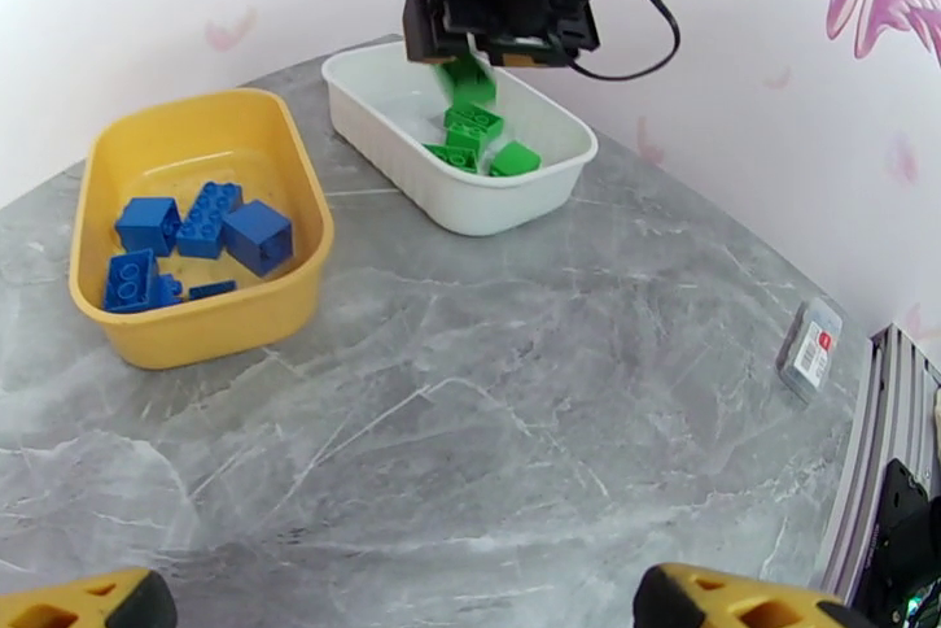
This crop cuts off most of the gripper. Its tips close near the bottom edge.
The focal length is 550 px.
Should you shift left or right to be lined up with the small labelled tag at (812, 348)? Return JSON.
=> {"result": "right"}
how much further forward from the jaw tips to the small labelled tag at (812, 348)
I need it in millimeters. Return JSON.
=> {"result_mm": 250}
